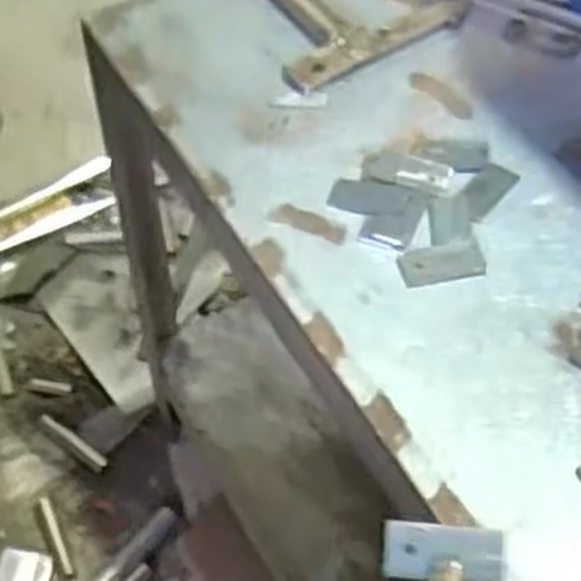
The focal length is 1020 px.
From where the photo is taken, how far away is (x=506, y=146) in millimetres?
672

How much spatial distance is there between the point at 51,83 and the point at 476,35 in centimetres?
66.9

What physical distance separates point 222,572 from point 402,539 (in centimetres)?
64.5

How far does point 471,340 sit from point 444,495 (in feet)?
0.33

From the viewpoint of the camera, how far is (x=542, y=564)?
1.590ft

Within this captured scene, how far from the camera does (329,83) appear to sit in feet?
2.34

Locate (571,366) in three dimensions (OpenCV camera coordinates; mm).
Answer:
(154, 42, 559)

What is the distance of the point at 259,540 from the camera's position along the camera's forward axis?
924 millimetres

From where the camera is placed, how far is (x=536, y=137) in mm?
676

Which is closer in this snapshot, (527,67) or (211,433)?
(527,67)

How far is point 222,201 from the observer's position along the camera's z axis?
64.8 centimetres

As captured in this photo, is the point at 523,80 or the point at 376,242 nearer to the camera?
the point at 376,242

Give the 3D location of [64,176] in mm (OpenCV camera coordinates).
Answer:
(-299, -150, 1366)

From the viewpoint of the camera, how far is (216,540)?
3.435 ft

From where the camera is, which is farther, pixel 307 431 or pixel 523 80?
pixel 307 431

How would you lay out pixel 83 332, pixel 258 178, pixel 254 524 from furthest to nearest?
pixel 83 332 → pixel 254 524 → pixel 258 178

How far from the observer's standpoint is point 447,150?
0.66 m

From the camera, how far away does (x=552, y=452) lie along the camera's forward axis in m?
0.53

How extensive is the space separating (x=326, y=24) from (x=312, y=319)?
10.58 inches

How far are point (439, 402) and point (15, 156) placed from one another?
89.9 centimetres

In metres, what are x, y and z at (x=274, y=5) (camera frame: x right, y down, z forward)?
(-0.012, -0.210, 0.773)

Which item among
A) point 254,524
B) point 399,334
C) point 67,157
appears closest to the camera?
point 399,334

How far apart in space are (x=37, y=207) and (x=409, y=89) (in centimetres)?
75.9
